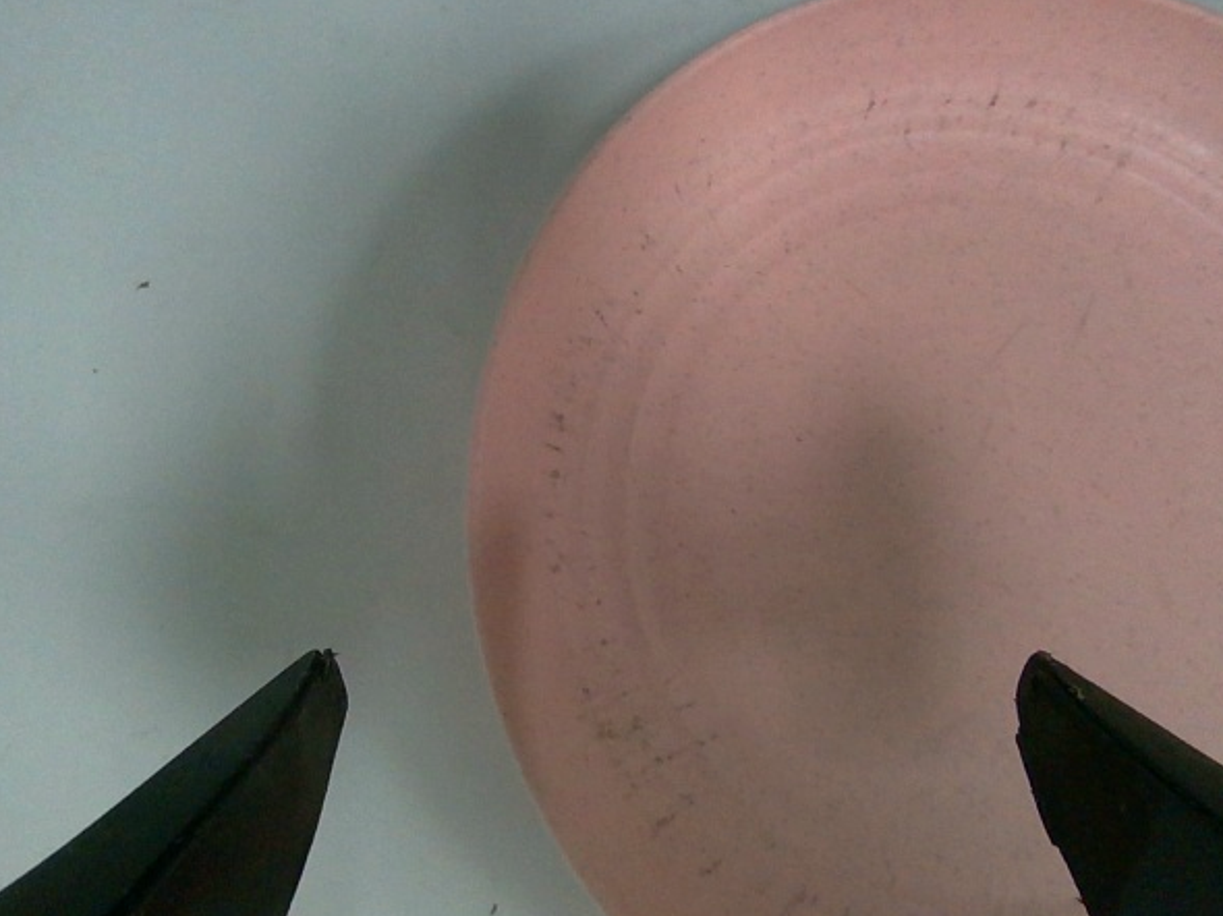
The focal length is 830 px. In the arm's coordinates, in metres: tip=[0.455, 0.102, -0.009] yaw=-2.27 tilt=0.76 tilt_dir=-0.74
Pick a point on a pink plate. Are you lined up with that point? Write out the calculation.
Pink plate: at (867, 409)
Where the gripper would land if lowered straight down: (616, 668)
Gap right in the picture ≈ 0.056 m
Gap up in the picture ≈ 0.056 m
Picture right, in the arm's axes = (cos(yaw), sin(yaw)) = (cos(-2.27), sin(-2.27)) = (-0.644, -0.765)
Picture up, in the arm's axes = (-sin(yaw), cos(yaw)) = (0.765, -0.644)
Move = gap right × picture right + gap up × picture up = 0.056 × (-0.644, -0.765) + 0.056 × (0.765, -0.644) = (0.007, -0.079) m
Goal = tip + move = (0.455, 0.102) + (0.007, -0.079) = (0.462, 0.023) m
Length of the move = √(0.007² + (-0.079)²) = 0.079 m
Lined up (within 0.02 m)? 0.079 ≥ 0.02, so no
